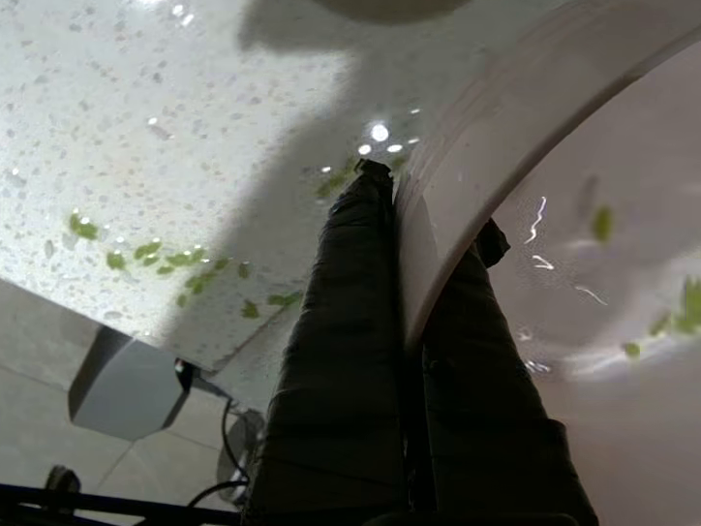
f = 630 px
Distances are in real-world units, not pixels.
distance between the spot at x=15, y=341 and the spot at x=391, y=138 = 112.1 cm
the spot at x=536, y=263 camera range = 15.5 cm
the spot at x=175, y=230 z-depth = 29.1 cm
3D dist the spot at x=175, y=230 to the spot at x=536, y=263 = 18.6 cm
camera-to-spot at x=391, y=138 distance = 28.6 cm
